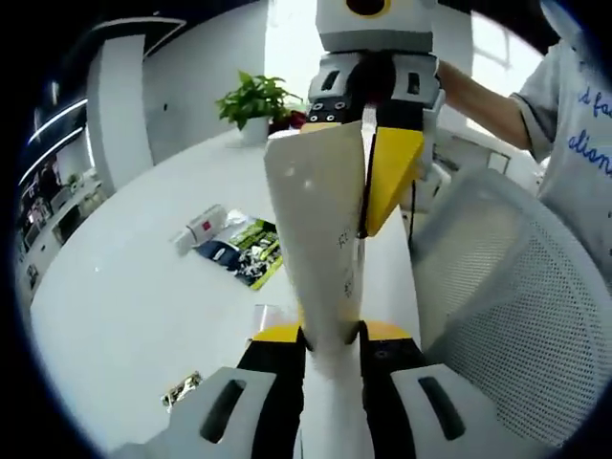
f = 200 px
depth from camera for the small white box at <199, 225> ~11.4in
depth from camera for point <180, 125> ~75.2in
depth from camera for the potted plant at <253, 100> ~26.6in
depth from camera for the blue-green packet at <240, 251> ~10.8in
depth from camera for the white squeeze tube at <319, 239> ~2.6in
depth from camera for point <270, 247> ~11.1in
